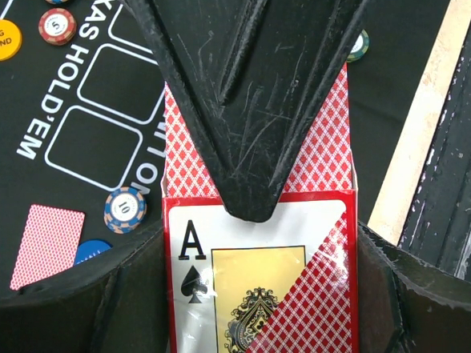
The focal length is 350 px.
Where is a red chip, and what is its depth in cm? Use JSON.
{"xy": [58, 25], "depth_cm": 38.0}
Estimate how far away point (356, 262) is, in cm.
11.1
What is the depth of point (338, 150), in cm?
11.5
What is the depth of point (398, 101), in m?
0.37
